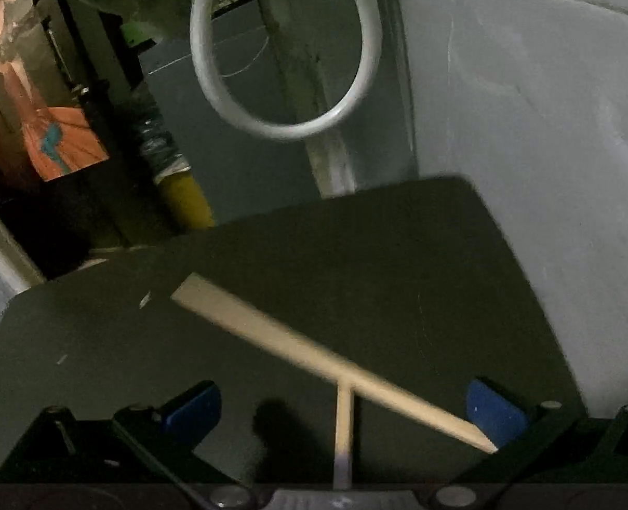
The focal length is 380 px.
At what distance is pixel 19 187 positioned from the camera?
1448mm

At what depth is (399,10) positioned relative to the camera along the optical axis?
33.2 cm

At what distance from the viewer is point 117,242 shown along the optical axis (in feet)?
5.14

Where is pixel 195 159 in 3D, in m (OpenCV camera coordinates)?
(-0.306, -0.249, 0.942)

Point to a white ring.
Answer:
(287, 40)

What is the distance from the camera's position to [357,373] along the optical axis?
139 millimetres

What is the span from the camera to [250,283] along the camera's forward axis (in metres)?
0.21

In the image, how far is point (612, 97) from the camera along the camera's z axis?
0.283 ft

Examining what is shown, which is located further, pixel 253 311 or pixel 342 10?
pixel 342 10

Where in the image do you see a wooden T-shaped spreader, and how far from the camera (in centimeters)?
(318,352), 15.0 centimeters

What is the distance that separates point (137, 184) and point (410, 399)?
1.48 meters

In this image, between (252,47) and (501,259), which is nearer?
(501,259)

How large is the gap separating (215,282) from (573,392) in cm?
19.1

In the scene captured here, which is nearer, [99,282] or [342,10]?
[99,282]

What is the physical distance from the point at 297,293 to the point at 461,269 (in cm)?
8.0

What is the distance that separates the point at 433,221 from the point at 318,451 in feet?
0.46

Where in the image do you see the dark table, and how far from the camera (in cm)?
(417, 253), 19.3 cm

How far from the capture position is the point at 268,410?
13.8 cm

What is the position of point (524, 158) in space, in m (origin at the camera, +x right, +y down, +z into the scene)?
(0.105, -0.052, 0.171)

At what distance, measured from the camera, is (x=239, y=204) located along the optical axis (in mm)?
1033
